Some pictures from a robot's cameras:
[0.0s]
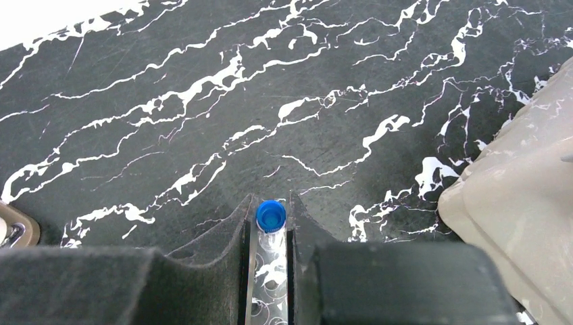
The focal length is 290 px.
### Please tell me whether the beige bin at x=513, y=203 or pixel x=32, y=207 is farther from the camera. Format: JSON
{"estimate": "pixel x=32, y=207"}

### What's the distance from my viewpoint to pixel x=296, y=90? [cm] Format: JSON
{"estimate_cm": 24.7}

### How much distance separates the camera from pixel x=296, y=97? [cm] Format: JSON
{"estimate_cm": 24.5}

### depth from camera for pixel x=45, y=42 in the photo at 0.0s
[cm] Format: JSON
{"estimate_cm": 22.6}

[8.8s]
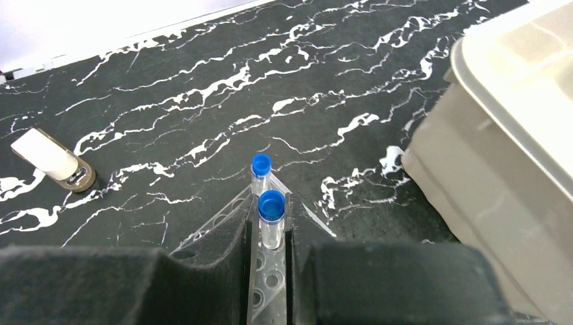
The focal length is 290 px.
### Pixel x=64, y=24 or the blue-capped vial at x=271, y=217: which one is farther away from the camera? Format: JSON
{"estimate": "pixel x=64, y=24"}

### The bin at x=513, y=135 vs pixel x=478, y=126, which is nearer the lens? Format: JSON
{"estimate": "bin at x=513, y=135"}

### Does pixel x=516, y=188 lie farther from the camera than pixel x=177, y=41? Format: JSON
{"estimate": false}

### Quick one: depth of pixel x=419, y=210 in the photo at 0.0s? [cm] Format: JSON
{"estimate_cm": 23.2}

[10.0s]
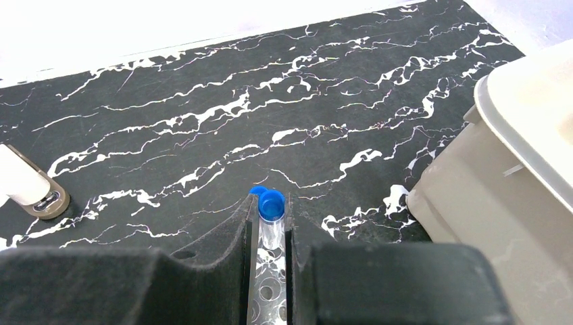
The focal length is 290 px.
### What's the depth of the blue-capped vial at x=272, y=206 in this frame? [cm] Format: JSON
{"estimate_cm": 13.6}

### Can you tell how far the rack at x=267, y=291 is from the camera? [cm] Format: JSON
{"estimate_cm": 22.3}

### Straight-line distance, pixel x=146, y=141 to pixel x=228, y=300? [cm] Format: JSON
{"estimate_cm": 24.6}

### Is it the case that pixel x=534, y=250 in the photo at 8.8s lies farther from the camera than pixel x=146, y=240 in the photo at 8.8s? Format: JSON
{"estimate": false}

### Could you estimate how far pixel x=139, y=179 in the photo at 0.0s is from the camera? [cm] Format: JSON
{"estimate_cm": 20.6}

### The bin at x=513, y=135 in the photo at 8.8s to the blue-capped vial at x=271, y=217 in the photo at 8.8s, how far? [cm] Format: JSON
{"estimate_cm": 13.4}

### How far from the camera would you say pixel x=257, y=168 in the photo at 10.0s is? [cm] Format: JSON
{"estimate_cm": 27.5}

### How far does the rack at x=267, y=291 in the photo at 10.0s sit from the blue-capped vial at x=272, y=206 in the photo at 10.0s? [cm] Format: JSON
{"estimate_cm": 11.7}

